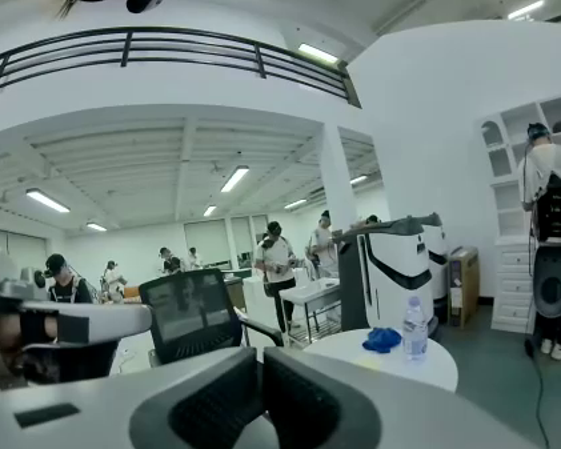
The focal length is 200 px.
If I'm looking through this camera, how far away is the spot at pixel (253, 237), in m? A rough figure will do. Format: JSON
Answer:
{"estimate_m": 5.31}
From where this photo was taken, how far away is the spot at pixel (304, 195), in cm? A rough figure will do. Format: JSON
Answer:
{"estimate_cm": 529}
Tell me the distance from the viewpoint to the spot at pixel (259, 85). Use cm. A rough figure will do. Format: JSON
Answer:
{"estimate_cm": 190}
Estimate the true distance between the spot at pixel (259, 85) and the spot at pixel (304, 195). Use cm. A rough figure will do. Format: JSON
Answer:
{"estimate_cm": 355}
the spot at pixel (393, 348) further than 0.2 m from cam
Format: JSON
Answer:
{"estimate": true}
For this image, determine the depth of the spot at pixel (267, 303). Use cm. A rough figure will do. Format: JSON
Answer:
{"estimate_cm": 386}
